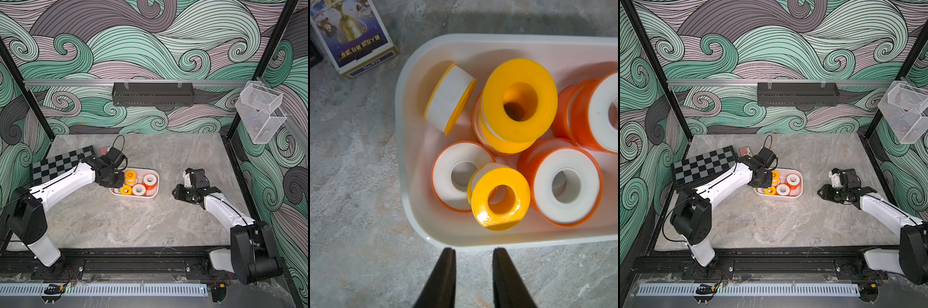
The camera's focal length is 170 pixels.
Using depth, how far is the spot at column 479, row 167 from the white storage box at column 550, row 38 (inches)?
4.9
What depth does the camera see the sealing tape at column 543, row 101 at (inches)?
5.7
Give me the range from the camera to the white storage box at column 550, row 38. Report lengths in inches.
5.5
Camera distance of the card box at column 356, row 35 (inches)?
7.0
